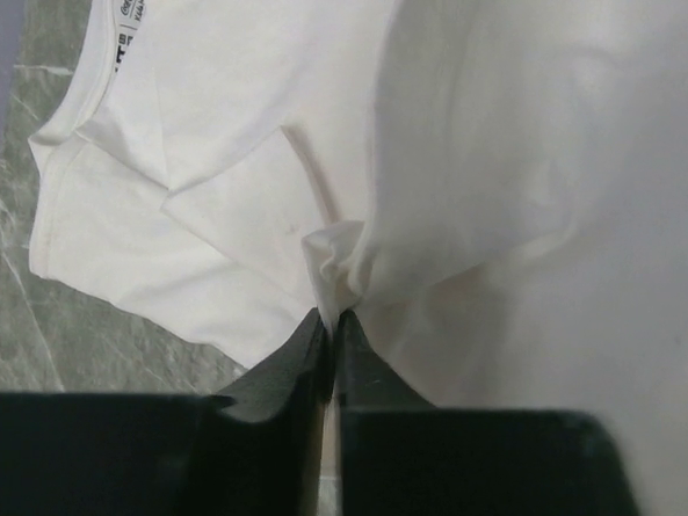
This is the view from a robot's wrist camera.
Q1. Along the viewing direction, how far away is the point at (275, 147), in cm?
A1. 21.8

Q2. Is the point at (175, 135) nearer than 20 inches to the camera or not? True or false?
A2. true

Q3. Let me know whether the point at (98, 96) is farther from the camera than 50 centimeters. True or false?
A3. false

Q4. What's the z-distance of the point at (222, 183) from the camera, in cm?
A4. 22.9

